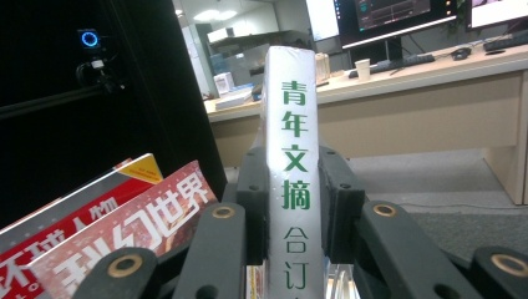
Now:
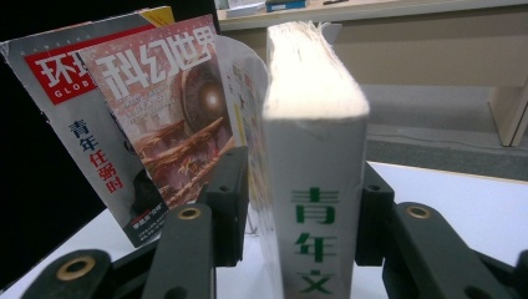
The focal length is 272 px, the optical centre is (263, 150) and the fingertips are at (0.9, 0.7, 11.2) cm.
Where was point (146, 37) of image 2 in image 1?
[121, 215]
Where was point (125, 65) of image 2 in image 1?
[93, 259]
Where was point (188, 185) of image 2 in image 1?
out of view
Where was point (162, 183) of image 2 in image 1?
out of view
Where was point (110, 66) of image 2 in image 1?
[73, 269]
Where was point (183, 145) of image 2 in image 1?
out of view
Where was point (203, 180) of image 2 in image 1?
out of view
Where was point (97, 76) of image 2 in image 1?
[55, 288]
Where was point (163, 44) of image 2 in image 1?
[142, 214]
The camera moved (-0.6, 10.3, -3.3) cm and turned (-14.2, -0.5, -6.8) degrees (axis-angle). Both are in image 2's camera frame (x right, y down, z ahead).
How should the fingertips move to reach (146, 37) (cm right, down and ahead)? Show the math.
Match in image 1: (121, 215)
Lens distortion: small
Corrected for the turn = (121, 215) rotated by (14.2, 0.5, 6.8) degrees = (124, 130)
Shift in y = 130 - 37 = 93 px
Pixels from centre = 130 - 150 = -20 px
Depth = (focal length × move down - pixels from centre × move ahead) / shift = (272 × 10.3 - (-20) × (-3.3)) / 93 = (2801.6 - 66) / 93 = 2735.6 / 93 = 29.4 cm
Right of the camera ≈ -12.8 cm
Down from the camera ≈ -12.2 cm
From the fingertips = (right, down, depth) - fingertips = (-12.8, -12.2, 29.4) - (0.9, 0.7, 11.2) = (-13.7, -12.9, 18.2) cm
Is that point where the fingertips would close? no
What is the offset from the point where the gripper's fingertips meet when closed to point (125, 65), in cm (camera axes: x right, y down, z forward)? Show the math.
Match in image 1: (93, 259)
Lens distortion: small
Corrected for the turn = (93, 259) rotated by (14.2, 0.5, 6.8) degrees = (98, 167)
Shift in y = 167 - 65 = 102 px
Pixels from centre = 167 - 150 = 17 px
Depth = (focal length × move down - pixels from centre × move ahead) / shift = (272 × 10.3 - 17 × (-3.3)) / 102 = (2801.6 - (-56.1)) / 102 = 2857.7 / 102 = 28.0 cm
Right of the camera ≈ -14.4 cm
Down from the camera ≈ -8.8 cm
From the fingertips = (right, down, depth) - fingertips = (-14.4, -8.8, 28.0) - (0.9, 0.7, 11.2) = (-15.3, -9.5, 16.8) cm
Is that point where the fingertips would close? no
